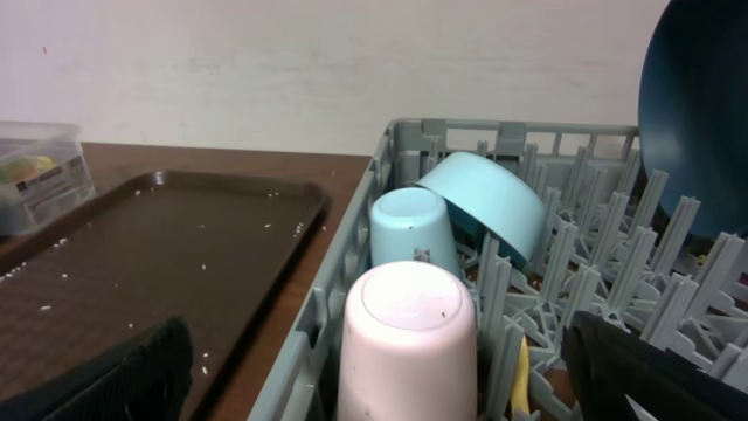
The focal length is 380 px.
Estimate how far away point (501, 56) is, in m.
0.52
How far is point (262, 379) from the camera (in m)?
0.28
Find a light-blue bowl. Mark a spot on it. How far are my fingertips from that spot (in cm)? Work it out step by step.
Where the fingertips would meet: pixel (369, 348), depth ≈ 9.5 cm
Light-blue bowl: pixel (479, 186), depth ≈ 29.1 cm
Ahead = object depth - fingertip depth = 29.1 - 9.5 = 19.6 cm
Right of the fingertips ≈ 8.4 cm
Down from the fingertips ≈ -5.2 cm
Total distance = √(ahead² + right² + down²) = √(19.6² + 8.4² + (-5.2)²) = 21.9 cm
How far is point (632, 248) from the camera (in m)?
0.28
